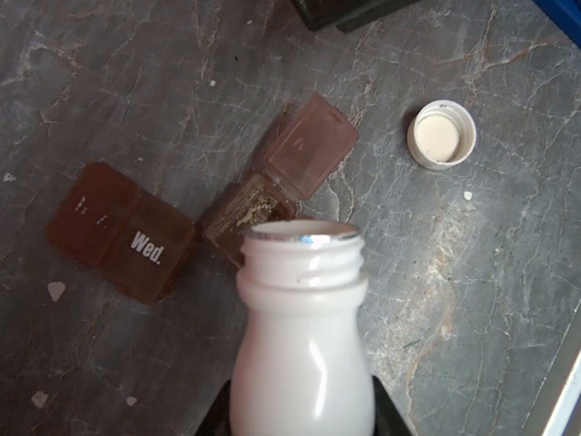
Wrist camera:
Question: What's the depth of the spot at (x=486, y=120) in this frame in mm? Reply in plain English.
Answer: It's roughly 174 mm from the lens.

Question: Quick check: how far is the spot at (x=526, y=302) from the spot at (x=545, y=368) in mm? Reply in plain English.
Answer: Roughly 32 mm.

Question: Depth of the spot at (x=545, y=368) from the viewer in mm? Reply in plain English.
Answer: Its depth is about 163 mm.

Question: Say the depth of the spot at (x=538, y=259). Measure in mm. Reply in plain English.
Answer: Close to 167 mm.

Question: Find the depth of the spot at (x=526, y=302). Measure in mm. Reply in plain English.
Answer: The spot at (x=526, y=302) sits about 166 mm away.

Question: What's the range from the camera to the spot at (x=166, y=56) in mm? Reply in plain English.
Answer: The spot at (x=166, y=56) sits about 177 mm away.

